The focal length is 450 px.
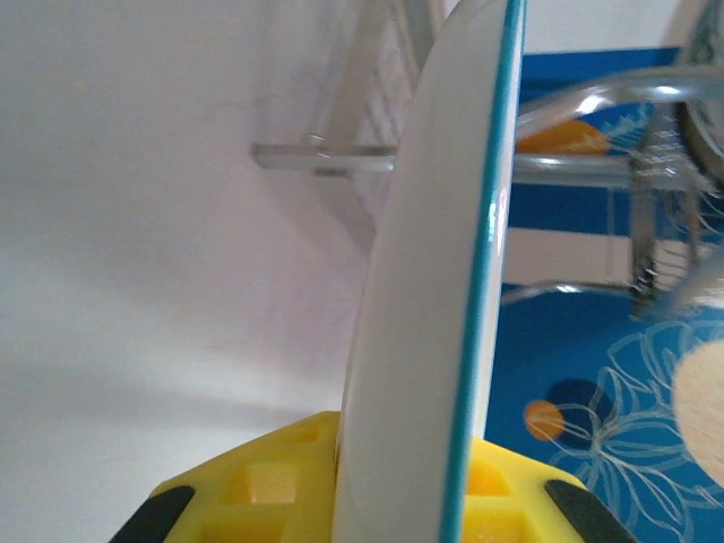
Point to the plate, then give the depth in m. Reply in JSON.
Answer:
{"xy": [430, 283], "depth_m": 0.058}

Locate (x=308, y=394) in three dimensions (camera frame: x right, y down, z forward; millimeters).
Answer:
(-57, 128, 463)

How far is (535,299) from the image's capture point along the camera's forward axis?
796 millimetres

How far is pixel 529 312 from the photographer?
79.0cm

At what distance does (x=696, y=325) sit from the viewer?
0.71 meters

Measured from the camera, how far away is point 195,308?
28.3 cm

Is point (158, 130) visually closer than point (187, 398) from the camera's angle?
Yes

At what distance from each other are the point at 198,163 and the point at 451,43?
0.760 feet

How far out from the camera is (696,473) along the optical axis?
2.136ft

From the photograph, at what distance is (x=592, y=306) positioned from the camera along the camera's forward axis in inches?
30.15

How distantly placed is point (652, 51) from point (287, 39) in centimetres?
50.8

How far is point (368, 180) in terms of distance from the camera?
1.499 feet

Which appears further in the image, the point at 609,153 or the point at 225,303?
the point at 609,153

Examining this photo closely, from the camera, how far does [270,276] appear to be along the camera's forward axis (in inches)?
14.42

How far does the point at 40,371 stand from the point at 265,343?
18.9cm

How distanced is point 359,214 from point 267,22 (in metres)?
0.26

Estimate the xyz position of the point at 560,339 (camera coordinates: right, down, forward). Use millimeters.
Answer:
(340, 119, 761)

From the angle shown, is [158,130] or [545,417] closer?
[158,130]
